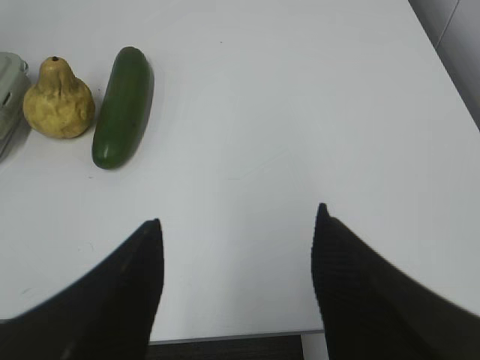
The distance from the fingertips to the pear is 13.3 inches.
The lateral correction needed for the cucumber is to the left.
